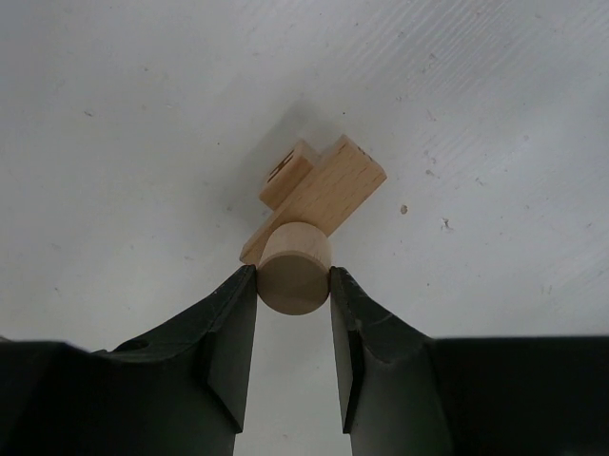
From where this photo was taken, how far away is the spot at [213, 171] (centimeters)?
~20 centimeters
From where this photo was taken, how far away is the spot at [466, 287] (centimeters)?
~24 centimeters
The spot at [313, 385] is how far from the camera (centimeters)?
~28 centimeters
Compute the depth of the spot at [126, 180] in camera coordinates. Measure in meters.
~0.20 meters
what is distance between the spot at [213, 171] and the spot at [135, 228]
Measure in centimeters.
~6 centimeters
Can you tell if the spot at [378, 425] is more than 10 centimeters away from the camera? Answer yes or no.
No
